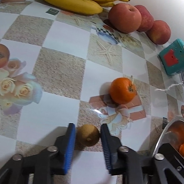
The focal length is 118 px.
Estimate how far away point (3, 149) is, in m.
0.09
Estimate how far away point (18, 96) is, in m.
0.12
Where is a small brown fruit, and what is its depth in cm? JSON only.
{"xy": [87, 137], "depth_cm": 11.3}
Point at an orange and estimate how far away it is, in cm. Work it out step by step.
Position in the image: (122, 91)
Edges: (116, 78), (128, 102)
Span in pixels = sqrt((128 - 116)^2 + (102 - 78)^2) = 27 px
Physical span ≈ 3.5 cm
Distance = focal length * physical span / span in pixels = 118 * 3.5 / 27 = 15.3 cm
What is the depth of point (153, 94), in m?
0.20
